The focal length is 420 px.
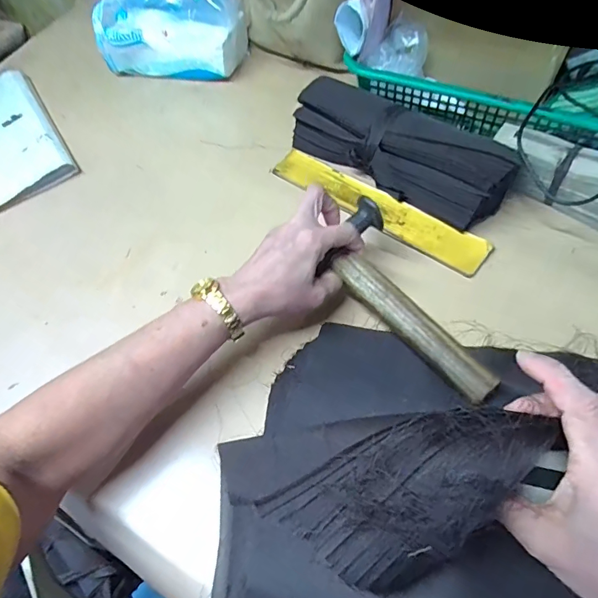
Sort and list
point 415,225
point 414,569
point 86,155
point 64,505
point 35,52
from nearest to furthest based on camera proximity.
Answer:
point 414,569 → point 64,505 → point 415,225 → point 86,155 → point 35,52

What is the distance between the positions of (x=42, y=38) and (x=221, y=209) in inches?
21.81

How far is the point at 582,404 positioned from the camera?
23.6 cm

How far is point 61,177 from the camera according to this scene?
0.556m

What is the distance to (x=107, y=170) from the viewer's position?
0.560 metres

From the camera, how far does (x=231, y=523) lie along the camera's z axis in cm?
31.0

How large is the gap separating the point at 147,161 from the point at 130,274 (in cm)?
19.6

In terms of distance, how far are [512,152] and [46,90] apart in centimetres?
71.1

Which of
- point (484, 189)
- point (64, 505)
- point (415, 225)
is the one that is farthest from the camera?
point (415, 225)

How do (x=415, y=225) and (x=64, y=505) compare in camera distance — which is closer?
(x=64, y=505)

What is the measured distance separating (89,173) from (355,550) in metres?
0.555

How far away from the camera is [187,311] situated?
339 mm

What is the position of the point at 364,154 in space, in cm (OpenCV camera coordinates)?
(7.6, -17.1, 51.7)

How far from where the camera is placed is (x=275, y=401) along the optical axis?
0.376 meters

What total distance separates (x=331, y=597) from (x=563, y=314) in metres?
0.333

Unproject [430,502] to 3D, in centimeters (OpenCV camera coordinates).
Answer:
(7.6, 11.9, 24.3)

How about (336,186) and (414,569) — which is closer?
(414,569)

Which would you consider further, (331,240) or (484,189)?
(484,189)

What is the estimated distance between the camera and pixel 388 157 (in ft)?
1.659

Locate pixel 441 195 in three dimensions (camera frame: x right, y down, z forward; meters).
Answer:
(0.152, -0.110, 0.469)

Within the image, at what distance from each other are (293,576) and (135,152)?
1.796ft

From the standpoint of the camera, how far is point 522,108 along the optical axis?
0.467m

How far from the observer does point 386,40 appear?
0.545 meters
